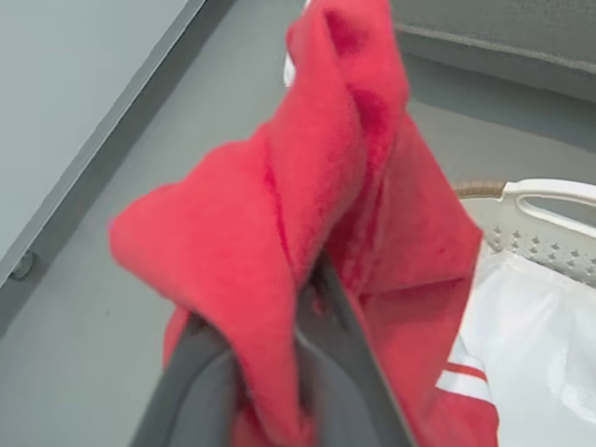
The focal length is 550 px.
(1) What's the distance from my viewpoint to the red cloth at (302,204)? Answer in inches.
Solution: 3.5 in.
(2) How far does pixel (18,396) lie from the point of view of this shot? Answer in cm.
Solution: 56.8 cm.
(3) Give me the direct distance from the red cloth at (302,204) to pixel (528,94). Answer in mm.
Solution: 527 mm.
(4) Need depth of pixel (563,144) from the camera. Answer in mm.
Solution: 520 mm.
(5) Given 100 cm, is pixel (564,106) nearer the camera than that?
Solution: Yes.
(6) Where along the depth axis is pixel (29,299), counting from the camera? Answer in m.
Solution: 0.620 m.
